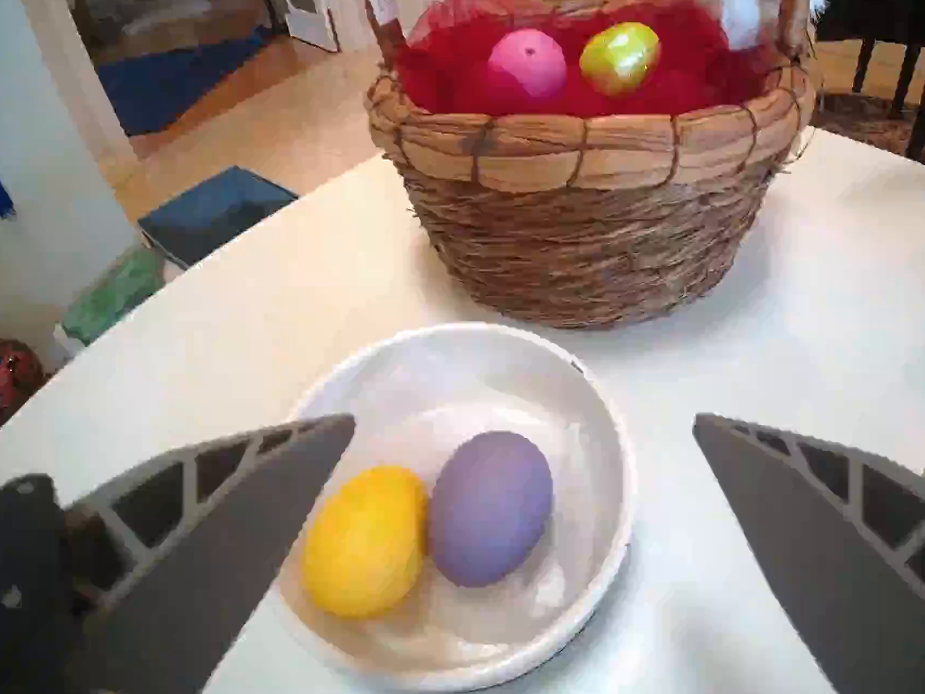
To tow the yellow egg at (362, 539) over to the pink egg at (528, 63), which way should the robot drag it, left or right?

right

If a gripper meant to grasp the leftmost of the pink egg at (528, 63) or the yellow egg at (362, 539) in the image slipped onto the other one, which did it end up grasping?

the pink egg

Treating the image as a 2D array with row 0 at the bottom, is the yellow egg at (362, 539) in a lower-numbered row than the yellow-green egg at (620, 56)?

yes

If the right half of the photo were blacked out, could you still see the yellow-green egg at (620, 56)?

no

